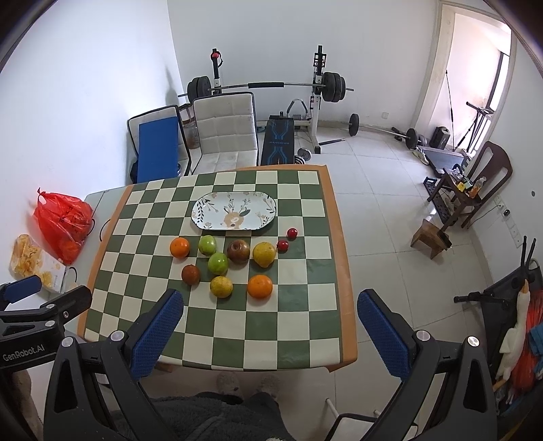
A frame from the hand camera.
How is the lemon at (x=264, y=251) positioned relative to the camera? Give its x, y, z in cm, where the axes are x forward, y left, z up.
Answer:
[55.1, 1.3, -5.7]
